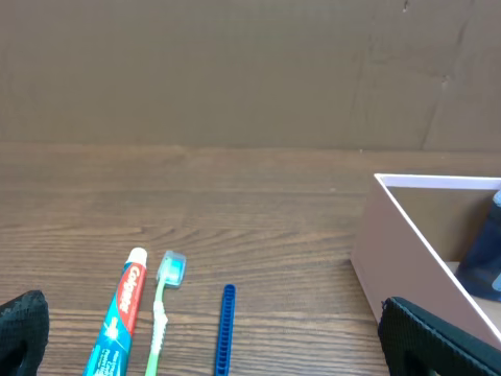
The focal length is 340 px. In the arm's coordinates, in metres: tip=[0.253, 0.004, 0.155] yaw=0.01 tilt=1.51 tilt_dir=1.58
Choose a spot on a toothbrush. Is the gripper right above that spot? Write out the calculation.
Toothbrush: at (172, 264)
Going straight down, the gripper lands: below the image
Error right in the image ≈ -0.038 m
Error up in the image ≈ 0.186 m
Image right, in the arm's axes = (cos(yaw), sin(yaw)) = (cos(0.01), sin(0.01)) = (1.000, 0.010)
Image up, in the arm's axes = (-sin(yaw), cos(yaw)) = (-0.010, 1.000)
Move = error right * image right + error up * image up = -0.038 * (1.000, 0.010) + 0.186 * (-0.010, 1.000) = (-0.040, 0.186) m
Target = tip + move = (0.253, 0.004) + (-0.040, 0.186) = (0.213, 0.190) m
Length of the move = sqrt((-0.040)^2 + 0.186^2) = 0.190 m
Lined up (within 0.02 m)? 0.190 >= 0.02, so no
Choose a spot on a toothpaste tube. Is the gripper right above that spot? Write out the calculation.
Toothpaste tube: at (108, 360)
Going straight down, the gripper lands: below the image
Error right in the image ≈ -0.072 m
Error up in the image ≈ 0.083 m
Image right, in the arm's axes = (cos(yaw), sin(yaw)) = (cos(0.01), sin(0.01)) = (1.000, 0.010)
Image up, in the arm's axes = (-sin(yaw), cos(yaw)) = (-0.010, 1.000)
Move = error right * image right + error up * image up = -0.072 * (1.000, 0.010) + 0.083 * (-0.010, 1.000) = (-0.073, 0.082) m
Target = tip + move = (0.253, 0.004) + (-0.073, 0.082) = (0.180, 0.086) m
Length of the move = sqrt((-0.073)^2 + 0.082^2) = 0.110 m
Lined up (within 0.02 m)? 0.110 >= 0.02, so no
